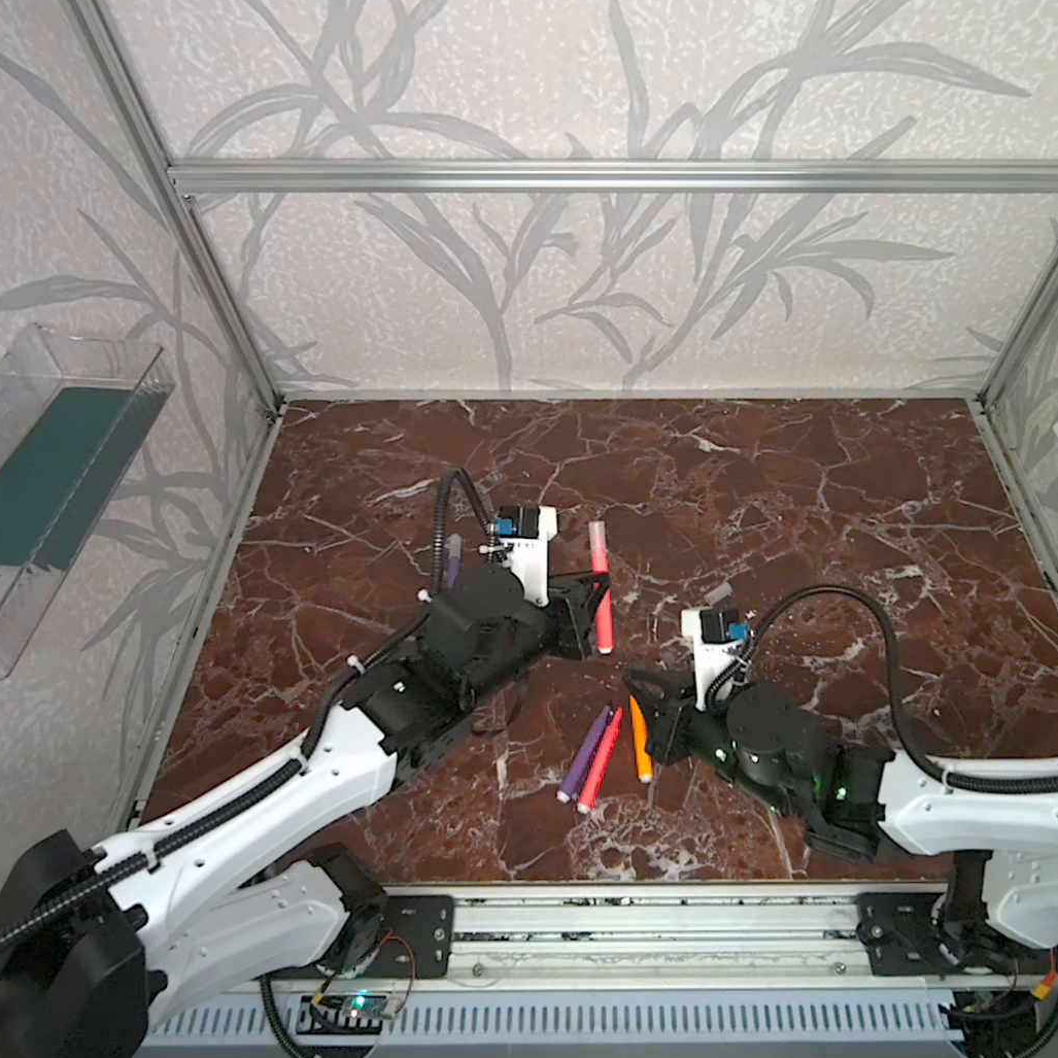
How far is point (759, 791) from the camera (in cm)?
65.0
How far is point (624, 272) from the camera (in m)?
1.109
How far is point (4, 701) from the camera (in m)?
0.734
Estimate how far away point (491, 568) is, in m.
0.612
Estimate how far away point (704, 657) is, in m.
0.707
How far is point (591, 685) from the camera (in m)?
0.930
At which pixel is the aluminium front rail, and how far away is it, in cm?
(504, 937), 76.5 cm
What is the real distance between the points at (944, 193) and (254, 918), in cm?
110.1
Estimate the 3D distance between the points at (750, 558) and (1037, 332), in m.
0.567
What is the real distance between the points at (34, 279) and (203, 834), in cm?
61.8
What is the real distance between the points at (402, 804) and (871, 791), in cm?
50.9
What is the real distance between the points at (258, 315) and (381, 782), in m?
0.834
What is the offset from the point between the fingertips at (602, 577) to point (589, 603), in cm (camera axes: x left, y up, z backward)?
1.2, -2.1, 2.8
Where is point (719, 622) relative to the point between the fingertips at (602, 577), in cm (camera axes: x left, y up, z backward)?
-10.7, -2.9, 8.2
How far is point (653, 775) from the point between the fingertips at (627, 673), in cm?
15.3
